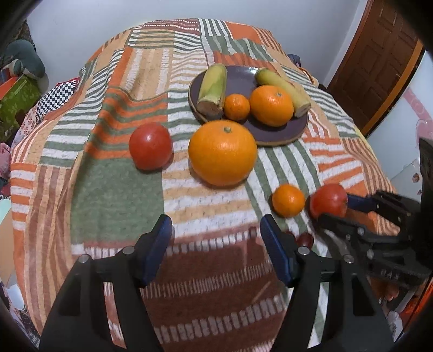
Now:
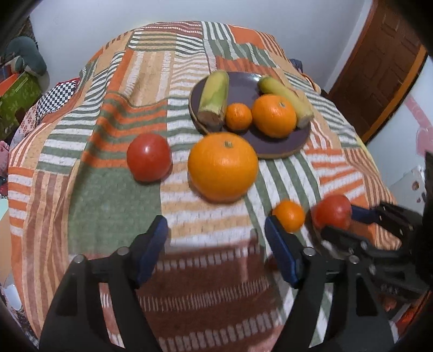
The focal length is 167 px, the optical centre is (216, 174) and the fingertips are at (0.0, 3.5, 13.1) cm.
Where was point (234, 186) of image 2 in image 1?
[234, 169]
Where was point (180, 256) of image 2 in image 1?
[182, 241]
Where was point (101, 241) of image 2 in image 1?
[104, 228]
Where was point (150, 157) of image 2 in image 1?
[152, 146]
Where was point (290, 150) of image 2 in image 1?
[288, 138]
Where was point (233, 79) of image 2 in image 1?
[231, 72]
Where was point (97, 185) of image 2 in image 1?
[100, 175]
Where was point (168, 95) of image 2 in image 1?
[167, 88]
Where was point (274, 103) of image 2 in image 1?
[271, 93]
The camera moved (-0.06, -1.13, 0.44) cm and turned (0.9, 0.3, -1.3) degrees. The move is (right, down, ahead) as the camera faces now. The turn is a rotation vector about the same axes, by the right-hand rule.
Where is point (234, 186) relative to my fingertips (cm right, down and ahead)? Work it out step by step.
Same point in image 1: (234, 169)
Lens distortion: small
Corrected for the turn = (234, 169) rotated by (-0.9, -0.3, 1.3) degrees = (233, 172)
Parallax in y = 172 − 186 = -14 px
Pixels from centre = 172 − 174 = -2 px
Depth = (focal length × move down − pixels from centre × move ahead) / parallax = (167 × (-1.13) − (-2) × 0.44) / (-14) = (-188.71 − (-0.88)) / (-14) = -187.83 / (-14) = 13.4 cm
Right of the camera = (x − centre x) × depth / focal length = (234 − 216) × 13.4 / 167 = 1.4 cm
Down from the camera = (y − centre y) × depth / focal length = (186 − 174) × 13.4 / 167 = 1.0 cm
Offset = (right, down, depth) − fingertips = (1.4, 1.0, 13.4) − (0.0, 3.5, 13.1) = (1.4, -2.5, 0.3) cm
Between the fingers? no
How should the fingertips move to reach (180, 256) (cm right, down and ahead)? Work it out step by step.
Same point in image 1: (182, 241)
Lens distortion: too large to triangulate
Depth ≈ 13.0 cm
Right of the camera ≈ -3.1 cm
Down from the camera ≈ 7.1 cm
Offset = (right, down, depth) − fingertips = (-3.1, 7.1, 13.0) − (0.0, 3.5, 13.1) = (-3.1, 3.6, -0.1) cm
Between the fingers? no
